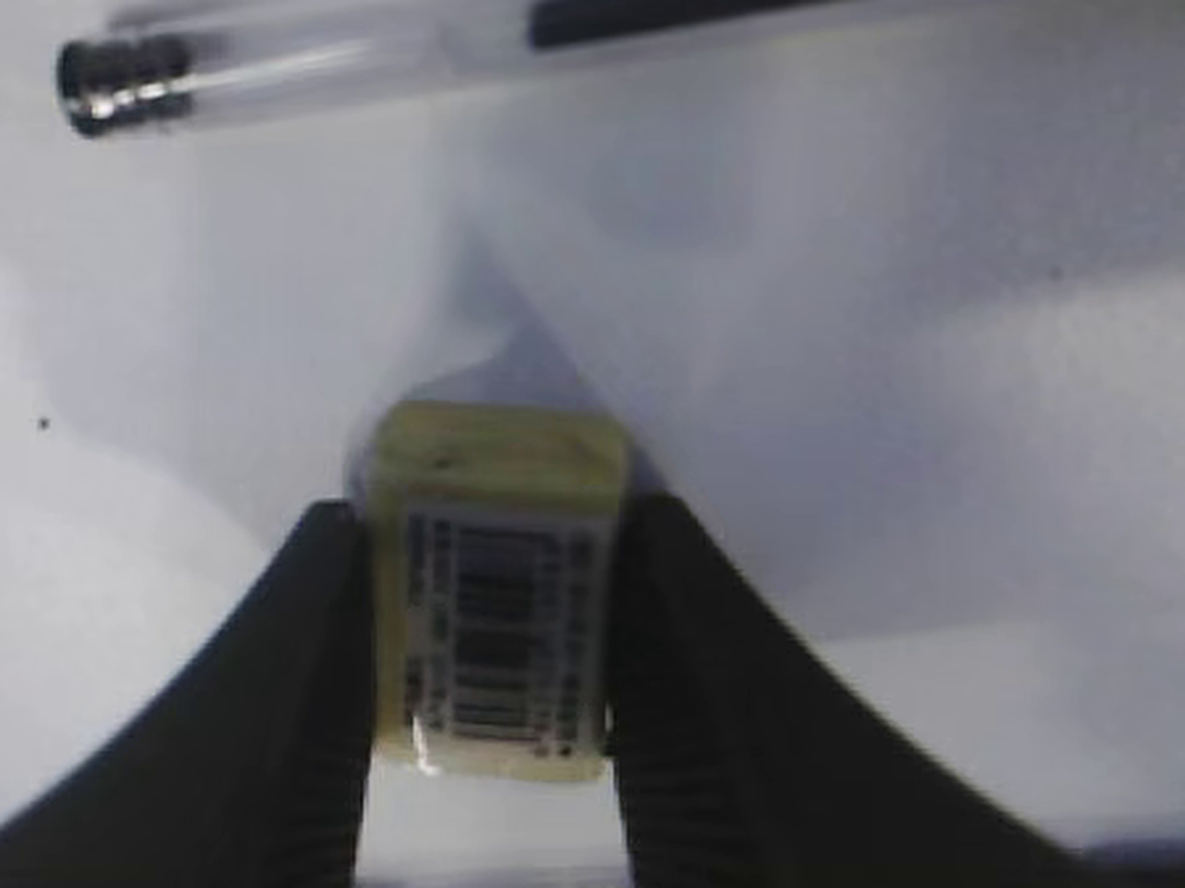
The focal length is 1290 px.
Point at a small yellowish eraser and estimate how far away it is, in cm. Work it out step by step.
Pixel: (488, 499)
Edge pixels: (471, 771), (503, 407)
Size in the image = sqrt((503 - 471)^2 + (771 - 407)^2) = 365 px
True size ≈ 3.2 cm
Distance = focal length * true size / size in the image = 1290 * 3.2 / 365 = 11.3 cm
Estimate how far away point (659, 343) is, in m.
0.112
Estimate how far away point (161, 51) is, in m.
0.102
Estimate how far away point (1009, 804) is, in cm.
12.9
